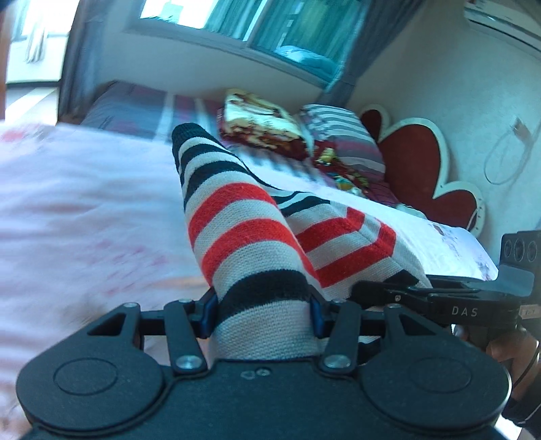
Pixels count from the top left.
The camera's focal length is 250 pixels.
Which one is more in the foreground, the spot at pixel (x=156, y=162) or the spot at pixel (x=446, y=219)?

spot at pixel (x=156, y=162)

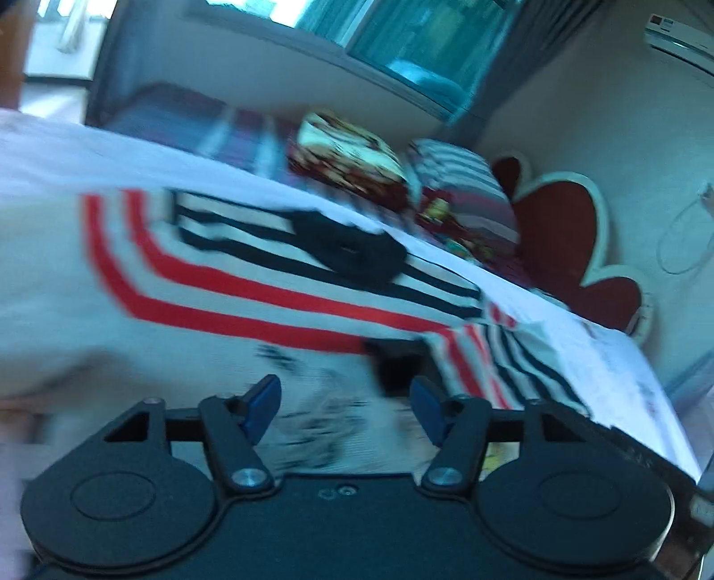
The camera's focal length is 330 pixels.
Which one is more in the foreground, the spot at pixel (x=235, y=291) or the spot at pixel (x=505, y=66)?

spot at pixel (x=235, y=291)

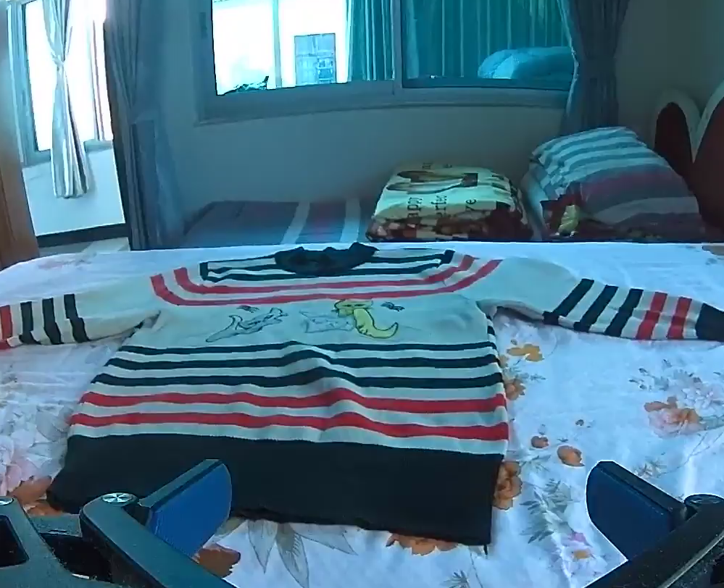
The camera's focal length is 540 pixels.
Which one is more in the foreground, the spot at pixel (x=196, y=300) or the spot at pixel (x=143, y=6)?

spot at pixel (x=196, y=300)

